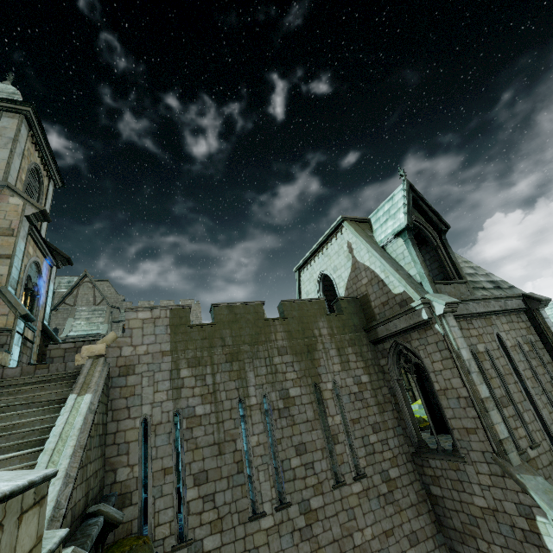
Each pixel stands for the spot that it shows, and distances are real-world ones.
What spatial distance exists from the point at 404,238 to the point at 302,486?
10741mm

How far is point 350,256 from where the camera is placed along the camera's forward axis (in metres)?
15.1

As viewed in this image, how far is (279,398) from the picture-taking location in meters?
10.8

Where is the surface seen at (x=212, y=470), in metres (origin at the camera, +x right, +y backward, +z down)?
(-2.07, -9.02, 6.33)

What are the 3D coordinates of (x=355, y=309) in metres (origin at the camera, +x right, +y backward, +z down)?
(4.06, -14.19, 1.71)

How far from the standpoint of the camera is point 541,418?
1081 cm

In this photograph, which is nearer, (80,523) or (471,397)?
(80,523)

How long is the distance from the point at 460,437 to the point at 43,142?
79.8 ft

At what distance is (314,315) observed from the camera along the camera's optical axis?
43.1 feet

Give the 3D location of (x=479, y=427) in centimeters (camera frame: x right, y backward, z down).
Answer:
(678, -925, 504)

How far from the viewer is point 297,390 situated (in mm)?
11227

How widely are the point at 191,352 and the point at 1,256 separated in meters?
8.32

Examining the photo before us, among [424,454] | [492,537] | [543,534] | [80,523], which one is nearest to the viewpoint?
[80,523]

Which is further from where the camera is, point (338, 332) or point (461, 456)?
point (338, 332)

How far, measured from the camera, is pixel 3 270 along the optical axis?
10.5 m

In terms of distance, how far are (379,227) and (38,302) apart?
17341 millimetres

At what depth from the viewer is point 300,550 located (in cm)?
879

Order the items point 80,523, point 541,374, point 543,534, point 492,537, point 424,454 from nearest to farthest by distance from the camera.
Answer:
point 80,523 → point 543,534 → point 492,537 → point 424,454 → point 541,374

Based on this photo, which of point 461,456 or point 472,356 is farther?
point 472,356

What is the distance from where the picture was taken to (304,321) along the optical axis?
41.9ft

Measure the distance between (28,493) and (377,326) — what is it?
12513mm

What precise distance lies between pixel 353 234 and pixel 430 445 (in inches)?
492

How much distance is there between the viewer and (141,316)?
10.3 m
